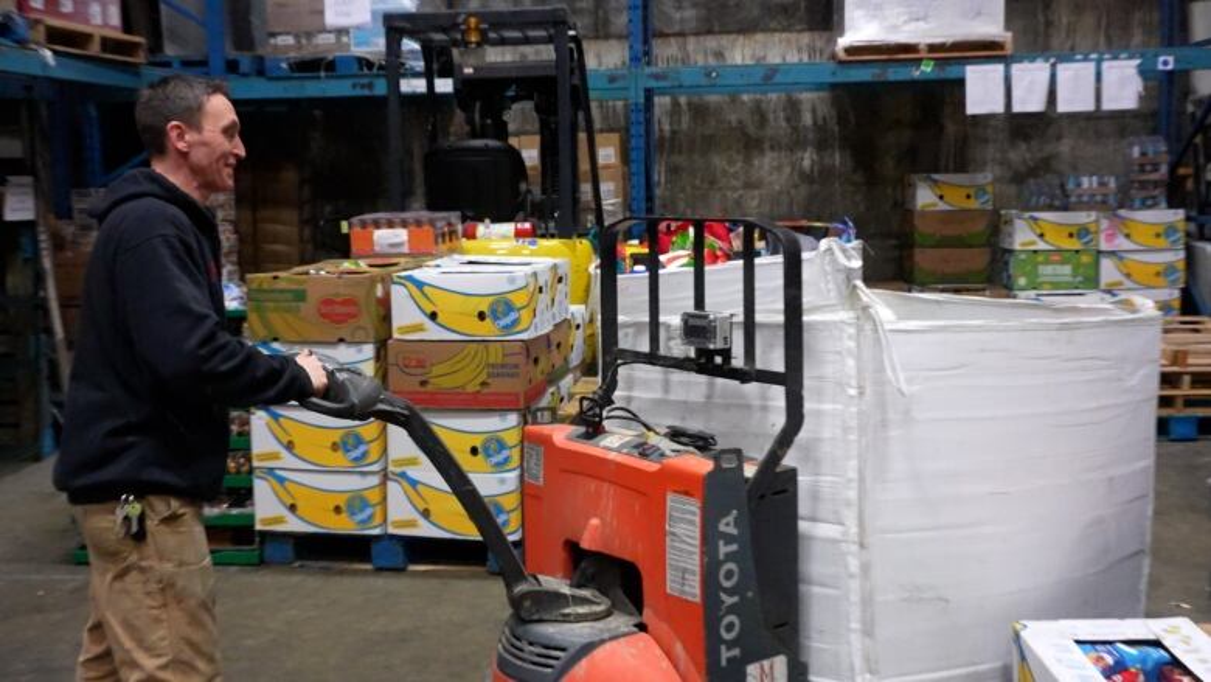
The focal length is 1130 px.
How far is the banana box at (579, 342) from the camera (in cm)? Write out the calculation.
Edge pixels: (579, 304), (578, 372)
Actual size ≈ 39.4 cm
Size in the image = sqrt((579 - 578)^2 + (372 - 304)^2) = 68 px
Distance from the camera = focal length * actual size / size in the image = 1130 * 39.4 / 68 = 654.7 cm
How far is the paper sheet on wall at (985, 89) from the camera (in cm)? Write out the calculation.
Edge pixels: (985, 64), (985, 114)
Actual size ≈ 36.7 cm
Size in the image = 114 - 64 = 50 px
Distance from the camera = focal length * actual size / size in the image = 1130 * 36.7 / 50 = 829.4 cm
